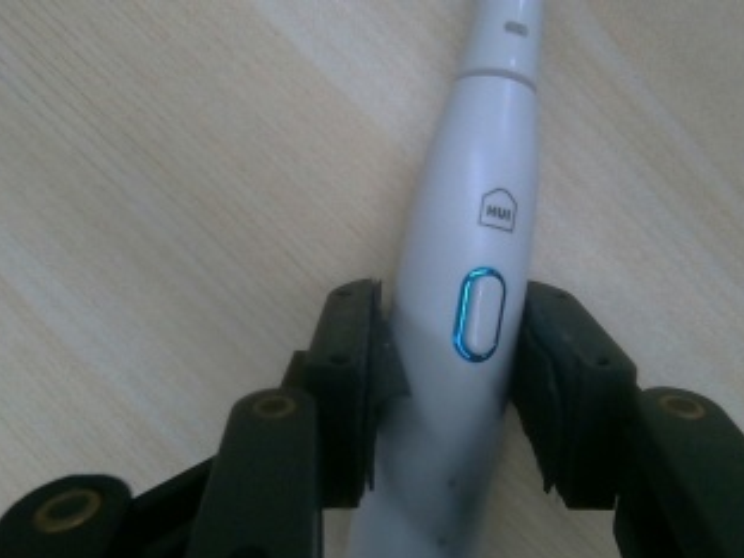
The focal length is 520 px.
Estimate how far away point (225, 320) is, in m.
0.115
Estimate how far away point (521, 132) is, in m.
0.084
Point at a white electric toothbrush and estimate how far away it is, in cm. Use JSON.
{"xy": [463, 270], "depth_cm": 8.2}
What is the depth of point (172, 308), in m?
0.115
